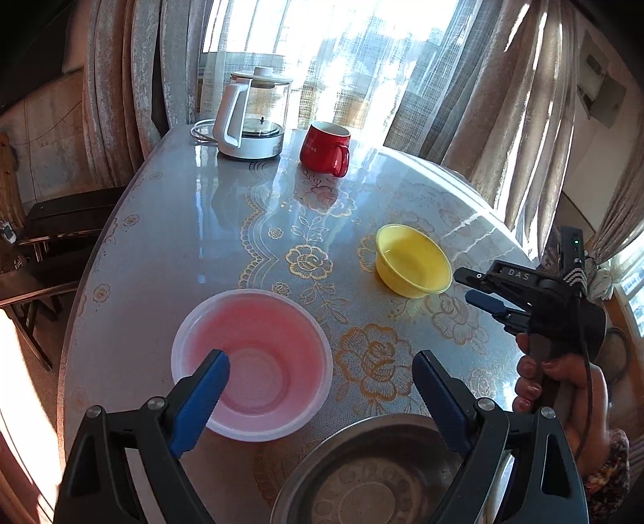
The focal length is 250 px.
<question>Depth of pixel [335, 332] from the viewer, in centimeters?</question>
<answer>25.2 centimeters</answer>
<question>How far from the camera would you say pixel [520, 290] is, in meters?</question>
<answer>0.159 meters</answer>
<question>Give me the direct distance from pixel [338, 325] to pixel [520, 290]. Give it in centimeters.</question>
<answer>18.5 centimeters</answer>
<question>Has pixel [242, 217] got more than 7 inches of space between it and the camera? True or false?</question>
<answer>True</answer>
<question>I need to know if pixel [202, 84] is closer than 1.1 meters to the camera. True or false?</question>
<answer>True</answer>
